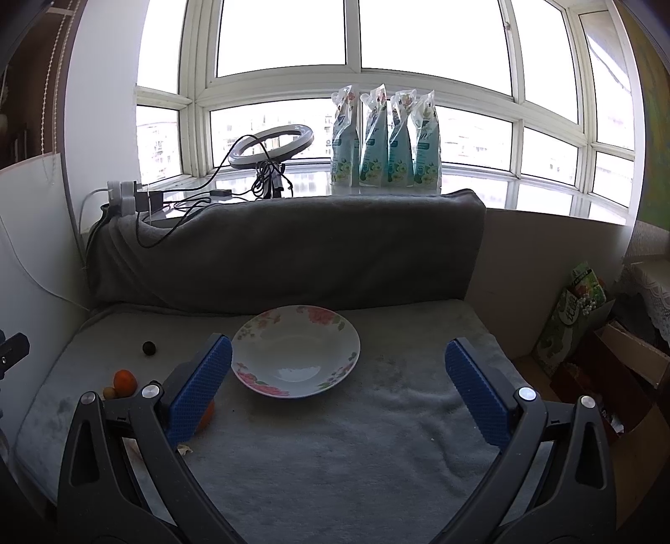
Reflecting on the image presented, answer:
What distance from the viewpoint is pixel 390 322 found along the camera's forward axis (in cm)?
41.9

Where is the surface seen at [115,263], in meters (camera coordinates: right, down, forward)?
(-0.453, -0.002, 0.387)

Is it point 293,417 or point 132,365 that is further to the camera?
point 132,365

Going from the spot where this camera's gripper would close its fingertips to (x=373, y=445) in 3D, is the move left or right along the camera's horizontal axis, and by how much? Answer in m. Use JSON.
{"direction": "right", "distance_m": 0.039}

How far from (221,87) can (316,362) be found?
1.15 meters

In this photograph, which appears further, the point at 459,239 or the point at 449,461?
the point at 459,239

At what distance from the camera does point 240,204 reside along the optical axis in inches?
14.77

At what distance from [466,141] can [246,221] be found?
1.18 meters

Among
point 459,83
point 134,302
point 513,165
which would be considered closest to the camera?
point 134,302

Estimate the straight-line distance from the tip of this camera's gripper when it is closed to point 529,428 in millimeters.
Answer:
99

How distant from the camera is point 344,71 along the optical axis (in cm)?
87.7

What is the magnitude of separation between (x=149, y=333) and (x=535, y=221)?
0.79 meters

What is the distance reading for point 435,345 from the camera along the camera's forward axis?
0.36m

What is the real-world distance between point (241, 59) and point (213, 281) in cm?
106.2

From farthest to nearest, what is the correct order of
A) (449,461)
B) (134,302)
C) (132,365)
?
(134,302)
(132,365)
(449,461)

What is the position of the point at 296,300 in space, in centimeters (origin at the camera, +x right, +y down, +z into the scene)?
(-7.0, 6.3, 44.6)

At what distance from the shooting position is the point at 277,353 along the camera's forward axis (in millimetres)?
355

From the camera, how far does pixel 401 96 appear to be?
46.9 cm

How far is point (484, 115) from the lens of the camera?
995 millimetres

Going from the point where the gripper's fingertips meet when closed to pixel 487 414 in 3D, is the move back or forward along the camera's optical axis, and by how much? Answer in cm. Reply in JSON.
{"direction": "back", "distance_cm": 6.3}

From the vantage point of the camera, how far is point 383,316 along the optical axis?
0.43 m

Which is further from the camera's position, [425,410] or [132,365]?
[132,365]

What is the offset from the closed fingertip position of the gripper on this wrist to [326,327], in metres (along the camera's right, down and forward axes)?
(-0.016, 0.060, 0.257)

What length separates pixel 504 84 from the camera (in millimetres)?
905

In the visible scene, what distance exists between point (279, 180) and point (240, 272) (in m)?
0.17

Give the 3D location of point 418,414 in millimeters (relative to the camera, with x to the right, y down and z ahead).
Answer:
(96, 175, 254)

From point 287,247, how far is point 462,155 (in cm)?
112.5
